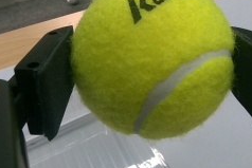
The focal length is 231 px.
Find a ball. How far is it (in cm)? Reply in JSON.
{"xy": [152, 55], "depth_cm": 6.2}
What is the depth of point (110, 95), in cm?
6.8
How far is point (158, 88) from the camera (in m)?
0.064
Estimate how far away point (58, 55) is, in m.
0.084
